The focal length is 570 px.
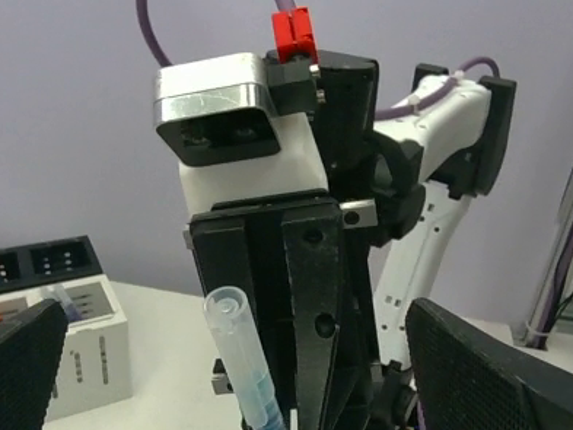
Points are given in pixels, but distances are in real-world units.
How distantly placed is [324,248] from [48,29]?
2.573ft

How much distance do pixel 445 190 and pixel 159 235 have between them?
0.546 meters

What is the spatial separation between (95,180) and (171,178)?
0.445 feet

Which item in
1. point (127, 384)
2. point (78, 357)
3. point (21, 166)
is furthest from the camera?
point (21, 166)

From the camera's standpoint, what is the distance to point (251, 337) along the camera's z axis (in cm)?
14.6

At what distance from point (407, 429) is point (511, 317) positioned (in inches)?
12.39

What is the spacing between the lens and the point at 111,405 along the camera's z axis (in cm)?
71.3

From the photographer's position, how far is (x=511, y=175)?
81.8 cm

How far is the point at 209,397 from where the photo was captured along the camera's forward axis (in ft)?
2.437

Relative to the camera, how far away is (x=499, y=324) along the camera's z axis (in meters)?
0.920

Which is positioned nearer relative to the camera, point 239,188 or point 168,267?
point 239,188

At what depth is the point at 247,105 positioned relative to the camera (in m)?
0.195

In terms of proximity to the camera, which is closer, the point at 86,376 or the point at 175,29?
the point at 86,376

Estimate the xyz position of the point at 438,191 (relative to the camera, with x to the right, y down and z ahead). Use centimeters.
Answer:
(14.9, -2.2, 57.0)

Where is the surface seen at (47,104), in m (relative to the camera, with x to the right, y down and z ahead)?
(-0.382, -0.176, 0.895)

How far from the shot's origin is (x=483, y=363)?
0.102 meters

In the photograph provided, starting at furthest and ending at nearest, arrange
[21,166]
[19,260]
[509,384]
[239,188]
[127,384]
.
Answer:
[21,166], [19,260], [127,384], [239,188], [509,384]

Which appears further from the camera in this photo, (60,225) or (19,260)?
(60,225)

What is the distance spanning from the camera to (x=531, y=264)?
0.869 metres

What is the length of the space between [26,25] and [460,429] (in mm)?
909

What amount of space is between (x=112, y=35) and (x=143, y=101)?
0.102m

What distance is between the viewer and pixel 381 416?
596 millimetres

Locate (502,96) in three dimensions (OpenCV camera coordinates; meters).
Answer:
(0.194, -0.106, 0.526)
